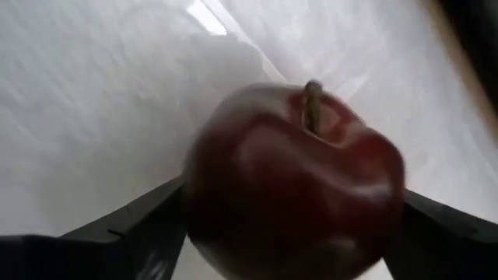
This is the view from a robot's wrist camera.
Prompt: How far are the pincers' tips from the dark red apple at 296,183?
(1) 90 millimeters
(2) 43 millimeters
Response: (2) 43 millimeters

